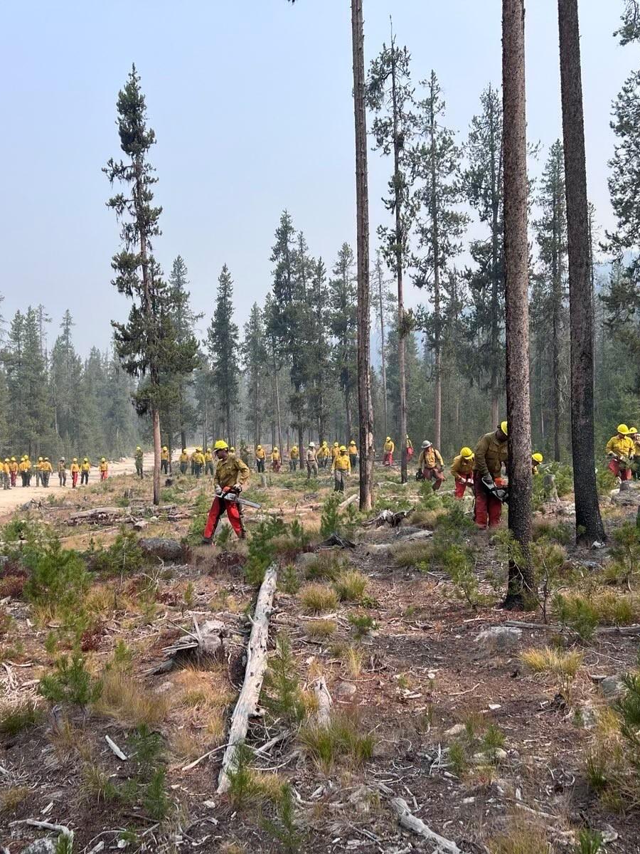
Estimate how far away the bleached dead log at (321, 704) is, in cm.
445.3
